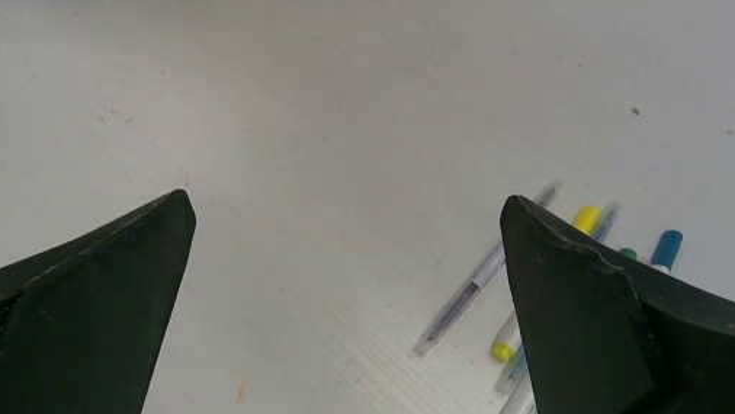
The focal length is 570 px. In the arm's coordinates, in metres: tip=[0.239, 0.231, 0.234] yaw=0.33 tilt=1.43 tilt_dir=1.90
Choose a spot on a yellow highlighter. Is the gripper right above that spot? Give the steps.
Yellow highlighter: pixel (506, 346)
Where the gripper would land: (332, 362)
Offset right in the picture: about 0.103 m
Offset up in the picture: about 0.010 m
Picture right, in the arm's axes = (cos(yaw), sin(yaw)) = (cos(0.33), sin(0.33)) = (0.946, 0.324)
Picture up, in the arm's axes = (-sin(yaw), cos(yaw)) = (-0.324, 0.946)
Move = offset right * picture right + offset up * picture up = 0.103 * (0.946, 0.324) + 0.010 * (-0.324, 0.946) = (0.094, 0.043) m
New position = tip + move = (0.239, 0.231) + (0.094, 0.043) = (0.333, 0.274) m
Length of the move = sqrt(0.094^2 + 0.043^2) = 0.103 m
Lined up (within 0.02 m)? 0.103 >= 0.02, so no
